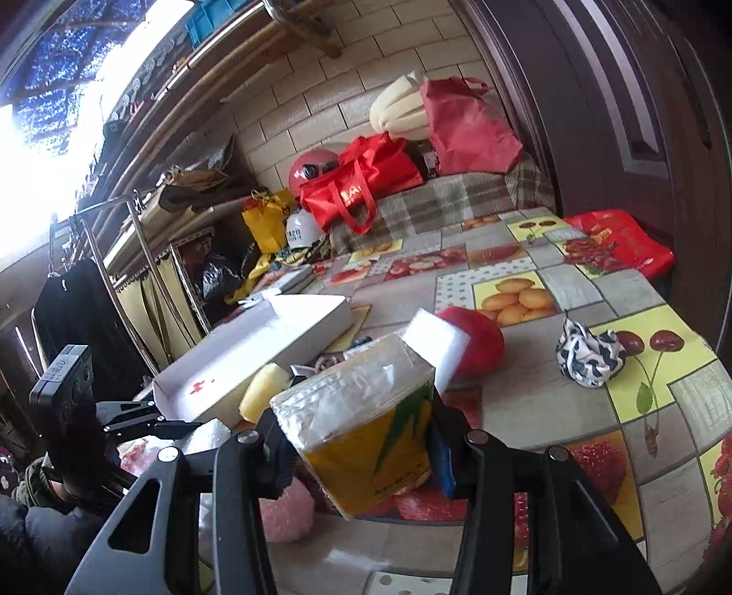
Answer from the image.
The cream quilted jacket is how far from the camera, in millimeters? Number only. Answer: Can't see any cream quilted jacket.
